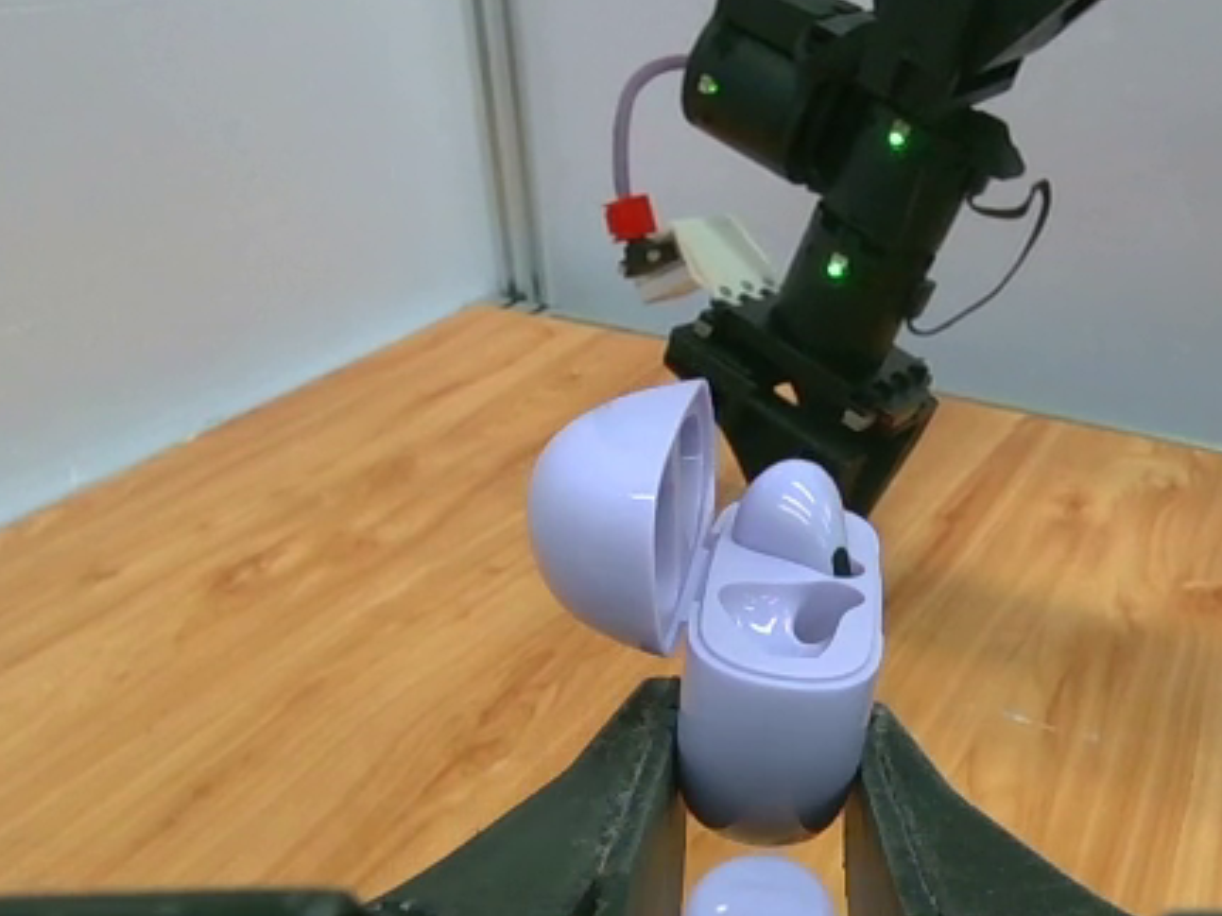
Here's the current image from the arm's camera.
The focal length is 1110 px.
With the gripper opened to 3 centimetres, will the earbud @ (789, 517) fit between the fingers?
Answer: yes
